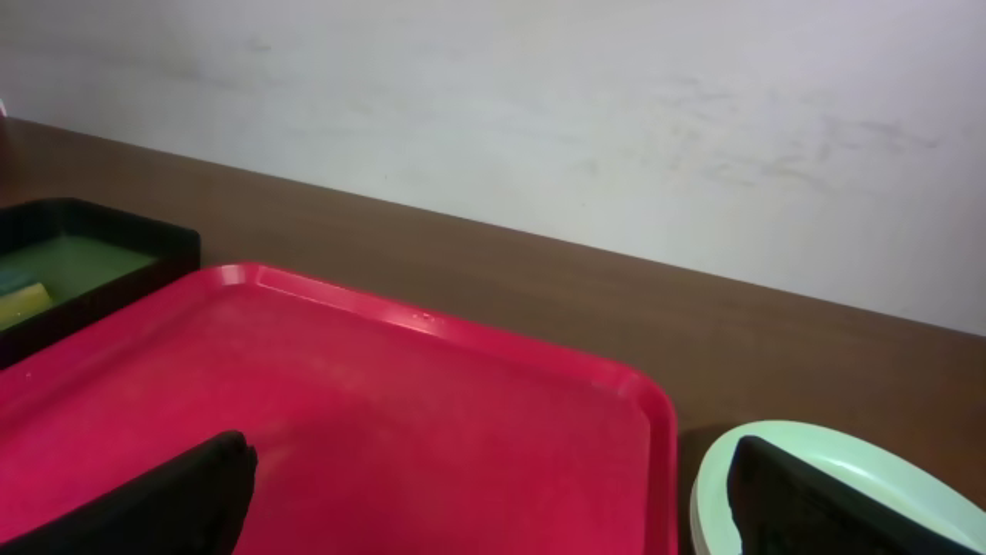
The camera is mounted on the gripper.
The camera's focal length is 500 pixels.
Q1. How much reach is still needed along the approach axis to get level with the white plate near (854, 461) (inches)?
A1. 6.5 in

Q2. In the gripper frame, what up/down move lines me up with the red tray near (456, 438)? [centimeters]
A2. 15.7 cm down

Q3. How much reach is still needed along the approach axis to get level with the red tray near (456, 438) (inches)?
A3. 7.0 in

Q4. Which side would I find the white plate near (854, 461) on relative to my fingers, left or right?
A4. right

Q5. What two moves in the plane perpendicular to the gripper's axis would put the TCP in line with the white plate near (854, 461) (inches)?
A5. 9.0 in to the right / 6.5 in down

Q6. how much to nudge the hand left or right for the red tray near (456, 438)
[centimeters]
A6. 2.2 cm to the left

